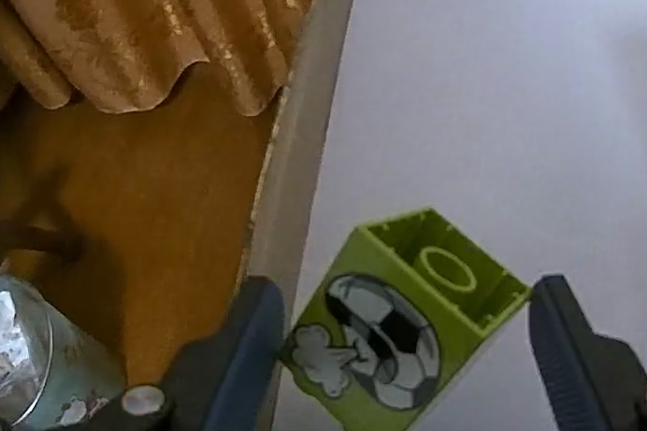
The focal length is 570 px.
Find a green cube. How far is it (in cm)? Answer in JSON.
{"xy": [411, 296], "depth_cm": 9.6}
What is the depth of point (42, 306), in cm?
60.3
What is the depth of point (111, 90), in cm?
92.5
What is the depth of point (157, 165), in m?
0.94
